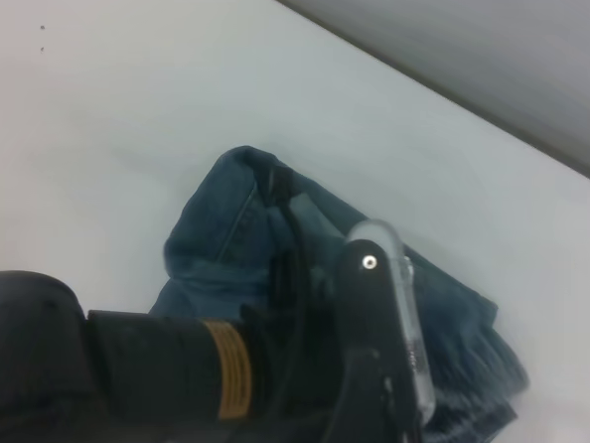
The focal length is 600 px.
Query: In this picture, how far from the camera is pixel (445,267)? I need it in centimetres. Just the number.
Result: 49.7
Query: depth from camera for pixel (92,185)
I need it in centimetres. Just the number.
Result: 57.0
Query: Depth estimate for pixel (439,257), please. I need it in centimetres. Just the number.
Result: 50.1
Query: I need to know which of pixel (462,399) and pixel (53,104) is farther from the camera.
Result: pixel (53,104)
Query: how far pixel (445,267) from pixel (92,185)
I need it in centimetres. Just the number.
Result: 32.9
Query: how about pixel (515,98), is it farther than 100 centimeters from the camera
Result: no
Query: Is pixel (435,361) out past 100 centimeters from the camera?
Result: no
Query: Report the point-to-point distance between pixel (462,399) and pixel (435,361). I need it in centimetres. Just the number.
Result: 3.4
